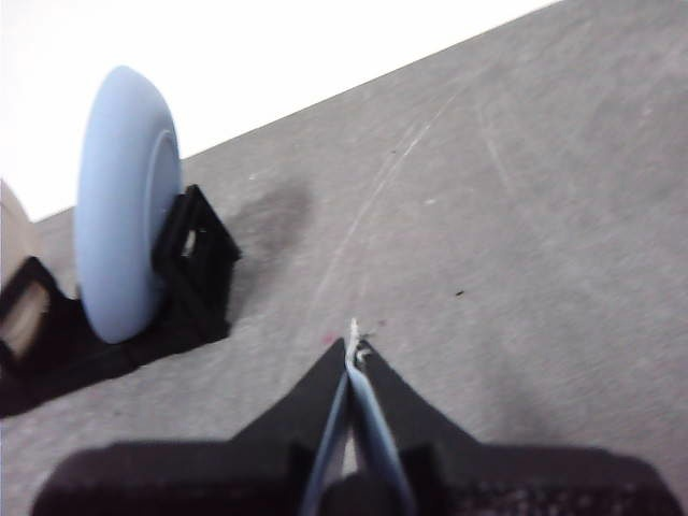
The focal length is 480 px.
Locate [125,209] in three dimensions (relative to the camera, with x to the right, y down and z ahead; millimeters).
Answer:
(-132, -28, 283)

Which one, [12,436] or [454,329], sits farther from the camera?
[12,436]

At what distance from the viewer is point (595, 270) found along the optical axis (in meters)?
0.280

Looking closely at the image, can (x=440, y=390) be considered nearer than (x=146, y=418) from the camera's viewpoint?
Yes

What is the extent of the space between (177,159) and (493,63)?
1.339ft

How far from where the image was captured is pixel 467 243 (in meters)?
0.342

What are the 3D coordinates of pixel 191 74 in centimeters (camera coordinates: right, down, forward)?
(-23.1, -26.2, 70.1)

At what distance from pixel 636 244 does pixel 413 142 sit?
27.1 cm

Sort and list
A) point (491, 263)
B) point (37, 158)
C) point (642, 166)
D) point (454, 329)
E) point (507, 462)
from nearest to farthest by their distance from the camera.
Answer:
1. point (507, 462)
2. point (454, 329)
3. point (491, 263)
4. point (642, 166)
5. point (37, 158)

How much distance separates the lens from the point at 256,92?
28.51 inches

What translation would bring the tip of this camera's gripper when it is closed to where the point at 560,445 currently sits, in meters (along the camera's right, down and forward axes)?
(0.090, 0.056, 0.077)

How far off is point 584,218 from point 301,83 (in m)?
0.521

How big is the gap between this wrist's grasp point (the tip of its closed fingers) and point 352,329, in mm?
175

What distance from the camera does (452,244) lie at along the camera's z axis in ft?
1.140

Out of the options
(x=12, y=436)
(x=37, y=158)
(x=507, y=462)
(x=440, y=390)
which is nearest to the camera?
(x=507, y=462)

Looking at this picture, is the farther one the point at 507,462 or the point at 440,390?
the point at 440,390

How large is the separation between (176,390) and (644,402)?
0.913ft

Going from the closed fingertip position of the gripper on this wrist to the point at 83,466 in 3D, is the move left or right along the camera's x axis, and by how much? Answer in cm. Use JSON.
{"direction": "left", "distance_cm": 3.0}

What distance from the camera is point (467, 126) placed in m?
0.489

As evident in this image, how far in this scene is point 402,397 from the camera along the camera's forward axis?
3.77 inches

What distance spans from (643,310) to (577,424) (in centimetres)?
7.5

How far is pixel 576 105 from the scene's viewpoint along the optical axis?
439 mm

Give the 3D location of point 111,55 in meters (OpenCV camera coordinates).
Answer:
(-0.335, -0.279, 0.676)

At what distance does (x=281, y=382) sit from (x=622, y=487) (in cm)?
26.6

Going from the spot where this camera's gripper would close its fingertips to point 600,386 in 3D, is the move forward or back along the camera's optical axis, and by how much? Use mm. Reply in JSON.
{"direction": "forward", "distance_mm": 91}

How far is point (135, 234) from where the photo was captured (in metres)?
0.295

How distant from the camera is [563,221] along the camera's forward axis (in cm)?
32.3
